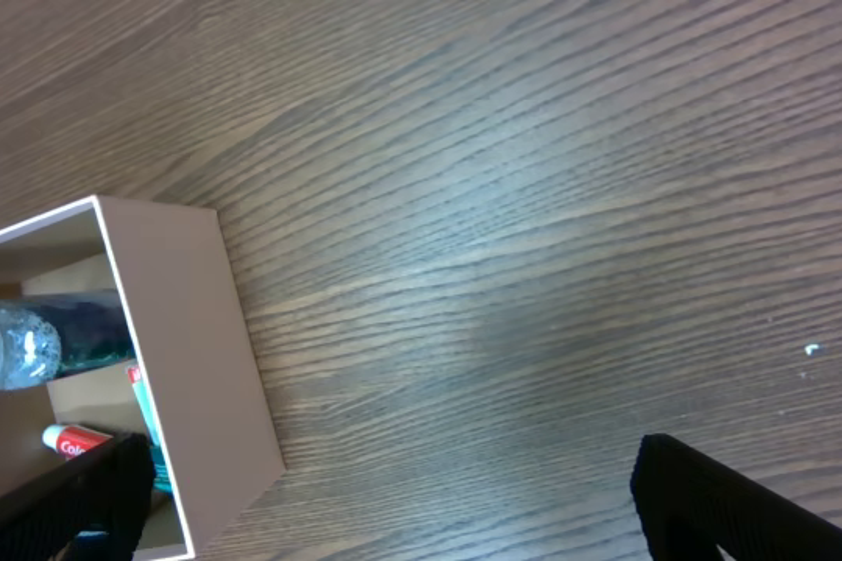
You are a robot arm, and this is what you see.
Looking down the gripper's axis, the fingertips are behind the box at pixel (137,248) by 18 centimetres.
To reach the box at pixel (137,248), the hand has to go left.
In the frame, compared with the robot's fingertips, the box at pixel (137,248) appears higher.
